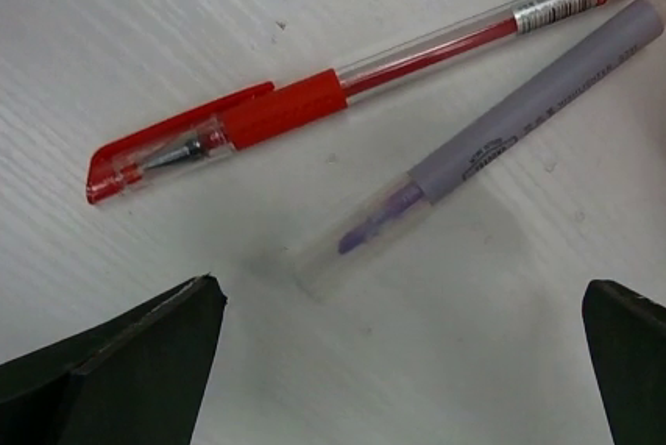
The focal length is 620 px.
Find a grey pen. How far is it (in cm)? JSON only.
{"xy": [638, 25], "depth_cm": 15.7}
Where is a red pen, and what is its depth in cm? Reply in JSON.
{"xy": [256, 114], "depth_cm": 14.6}
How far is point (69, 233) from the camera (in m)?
0.152
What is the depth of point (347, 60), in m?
0.153
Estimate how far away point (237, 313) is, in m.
0.163
